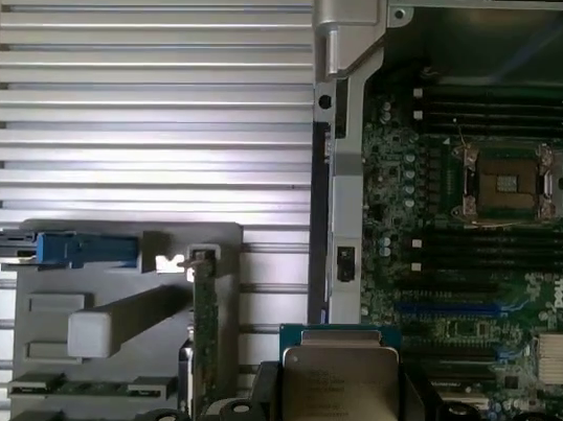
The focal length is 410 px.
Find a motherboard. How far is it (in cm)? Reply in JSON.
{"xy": [504, 219], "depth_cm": 37.9}
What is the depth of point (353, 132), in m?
0.249
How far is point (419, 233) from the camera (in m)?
0.381
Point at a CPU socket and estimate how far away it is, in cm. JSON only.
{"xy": [510, 182], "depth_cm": 38.0}
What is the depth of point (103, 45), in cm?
41.5
